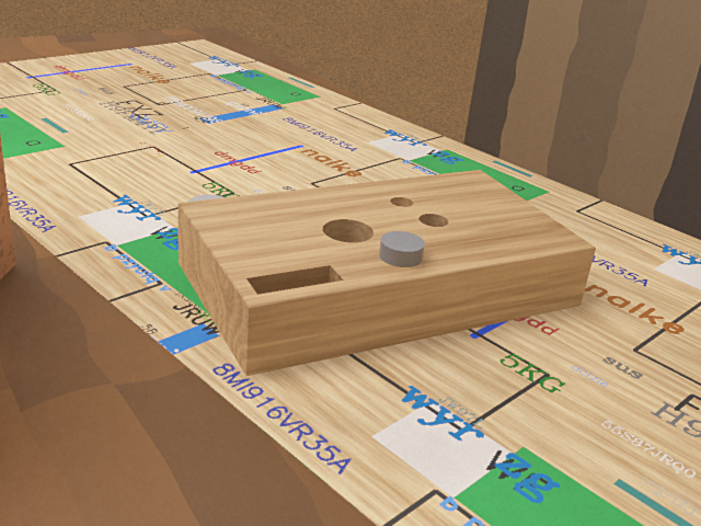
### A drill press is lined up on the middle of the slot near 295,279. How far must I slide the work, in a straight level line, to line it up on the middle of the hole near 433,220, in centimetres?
roughly 8.5 centimetres

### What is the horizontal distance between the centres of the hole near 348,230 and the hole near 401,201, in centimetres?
roughly 4.3 centimetres

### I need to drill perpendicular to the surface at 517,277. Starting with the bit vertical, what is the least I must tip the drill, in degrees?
roughly 90°

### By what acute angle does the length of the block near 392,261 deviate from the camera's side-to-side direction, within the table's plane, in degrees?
roughly 26°

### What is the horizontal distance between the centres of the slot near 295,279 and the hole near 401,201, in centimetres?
roughly 9.1 centimetres

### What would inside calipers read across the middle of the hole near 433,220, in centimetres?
roughly 1.4 centimetres

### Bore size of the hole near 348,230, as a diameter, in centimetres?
roughly 2.2 centimetres

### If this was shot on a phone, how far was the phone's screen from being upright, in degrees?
roughly 29°

